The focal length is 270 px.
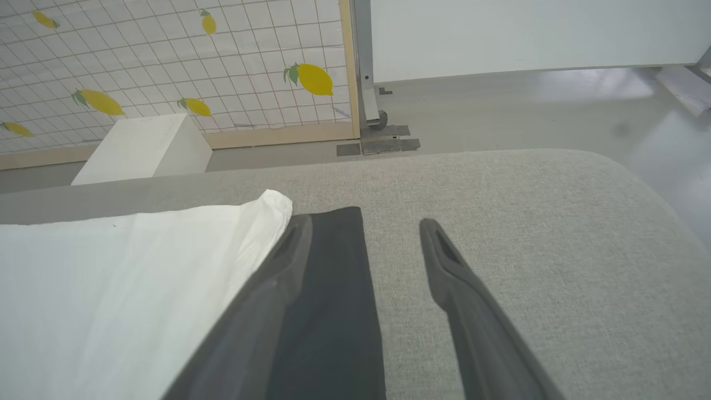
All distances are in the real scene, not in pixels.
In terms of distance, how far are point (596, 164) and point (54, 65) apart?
1034 mm

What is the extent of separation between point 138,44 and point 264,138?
336 mm

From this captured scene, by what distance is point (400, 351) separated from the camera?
0.18 meters

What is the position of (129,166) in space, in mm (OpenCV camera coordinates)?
(-505, -74, 604)

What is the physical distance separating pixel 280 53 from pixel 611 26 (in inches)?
33.81

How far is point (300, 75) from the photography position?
0.63 metres

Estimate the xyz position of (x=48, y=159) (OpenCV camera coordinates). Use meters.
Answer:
(-0.986, -0.131, 0.834)

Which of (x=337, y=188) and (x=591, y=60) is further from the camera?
(x=591, y=60)

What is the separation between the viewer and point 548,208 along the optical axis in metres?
0.24

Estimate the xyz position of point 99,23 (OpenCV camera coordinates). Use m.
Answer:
(-0.517, -0.360, 0.526)

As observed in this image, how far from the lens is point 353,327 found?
0.576 feet

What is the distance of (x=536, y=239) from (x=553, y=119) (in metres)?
0.73

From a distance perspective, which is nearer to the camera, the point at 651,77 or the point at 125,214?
the point at 125,214

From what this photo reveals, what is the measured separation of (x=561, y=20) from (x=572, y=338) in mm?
840

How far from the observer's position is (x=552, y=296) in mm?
192

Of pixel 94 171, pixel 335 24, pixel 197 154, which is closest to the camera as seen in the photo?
pixel 335 24

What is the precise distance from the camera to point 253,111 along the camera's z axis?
2.321ft

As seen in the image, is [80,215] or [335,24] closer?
[80,215]

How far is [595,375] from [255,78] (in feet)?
2.36

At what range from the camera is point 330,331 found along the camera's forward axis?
0.17m

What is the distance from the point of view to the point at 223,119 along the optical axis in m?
0.72

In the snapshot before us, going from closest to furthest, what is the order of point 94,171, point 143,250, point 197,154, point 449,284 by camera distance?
point 449,284, point 143,250, point 94,171, point 197,154

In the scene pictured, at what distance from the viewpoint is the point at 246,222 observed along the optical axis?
23.7 cm
